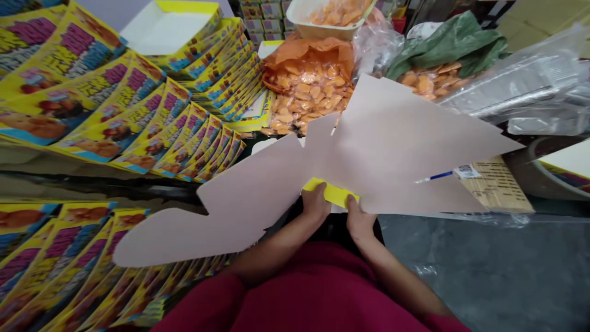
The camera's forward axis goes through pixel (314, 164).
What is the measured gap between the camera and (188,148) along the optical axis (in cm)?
29.8

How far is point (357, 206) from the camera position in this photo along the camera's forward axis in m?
0.32

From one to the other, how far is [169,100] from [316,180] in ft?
1.08

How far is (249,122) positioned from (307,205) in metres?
0.41

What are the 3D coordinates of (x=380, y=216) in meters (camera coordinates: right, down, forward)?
(0.447, 0.465, 0.998)

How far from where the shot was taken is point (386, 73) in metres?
0.41

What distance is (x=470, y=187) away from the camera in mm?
371

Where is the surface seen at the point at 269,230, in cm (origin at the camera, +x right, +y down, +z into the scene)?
(-9.6, 18.1, 30.4)

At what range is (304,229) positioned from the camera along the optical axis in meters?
0.30

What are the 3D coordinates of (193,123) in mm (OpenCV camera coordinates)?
(-245, -110, 294)

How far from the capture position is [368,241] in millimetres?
288

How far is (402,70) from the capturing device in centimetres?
42.2

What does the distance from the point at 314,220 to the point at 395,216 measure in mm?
941

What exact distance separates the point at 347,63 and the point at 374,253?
2.038 ft

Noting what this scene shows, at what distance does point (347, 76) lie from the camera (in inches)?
17.64

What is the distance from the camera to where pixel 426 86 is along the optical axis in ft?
1.34

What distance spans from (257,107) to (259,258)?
59.8cm

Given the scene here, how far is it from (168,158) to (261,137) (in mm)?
293
